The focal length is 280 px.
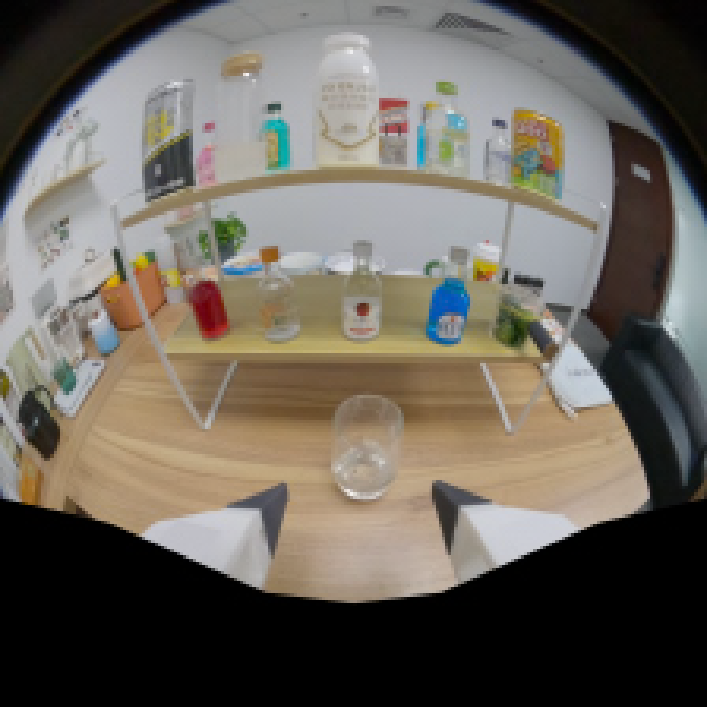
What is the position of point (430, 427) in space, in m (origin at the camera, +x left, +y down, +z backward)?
(-0.114, 0.107, -0.389)

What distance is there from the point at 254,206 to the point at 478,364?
198.0cm

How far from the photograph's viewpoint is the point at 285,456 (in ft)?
1.16

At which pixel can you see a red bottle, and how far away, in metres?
[206,301], 0.261 metres

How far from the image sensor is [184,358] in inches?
10.93

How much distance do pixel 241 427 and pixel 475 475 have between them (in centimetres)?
34.6

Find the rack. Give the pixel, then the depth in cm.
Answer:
(323, 336), 29.3 cm

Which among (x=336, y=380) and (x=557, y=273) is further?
(x=557, y=273)

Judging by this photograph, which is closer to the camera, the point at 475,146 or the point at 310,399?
the point at 310,399

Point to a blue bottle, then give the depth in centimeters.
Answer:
[449,307], 25.3 centimeters

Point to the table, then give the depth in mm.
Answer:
[190, 459], 335 mm

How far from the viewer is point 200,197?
16.8cm

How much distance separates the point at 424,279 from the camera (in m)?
0.41

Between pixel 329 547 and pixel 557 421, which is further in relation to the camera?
pixel 557 421

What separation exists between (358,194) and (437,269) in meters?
1.40

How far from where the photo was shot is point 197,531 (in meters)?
0.07

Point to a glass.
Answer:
(367, 446)

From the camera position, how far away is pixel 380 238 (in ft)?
6.37

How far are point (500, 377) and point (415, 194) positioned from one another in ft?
5.67

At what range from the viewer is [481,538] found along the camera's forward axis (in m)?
0.07

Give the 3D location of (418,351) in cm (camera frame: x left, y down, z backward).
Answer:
(-6.5, -0.4, -27.2)

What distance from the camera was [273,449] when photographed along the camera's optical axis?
0.36 metres
